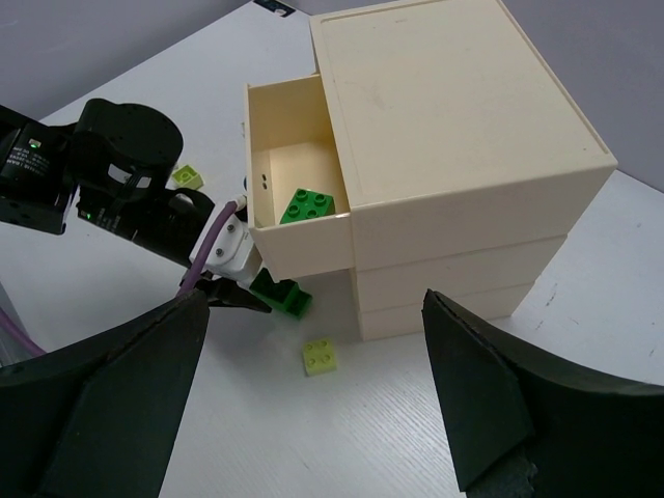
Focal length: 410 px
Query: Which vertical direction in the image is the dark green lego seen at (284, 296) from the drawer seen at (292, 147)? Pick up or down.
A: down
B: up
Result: A
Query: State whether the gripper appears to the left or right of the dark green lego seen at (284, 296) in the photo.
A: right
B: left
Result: A
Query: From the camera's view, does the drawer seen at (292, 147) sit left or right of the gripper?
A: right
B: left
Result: B
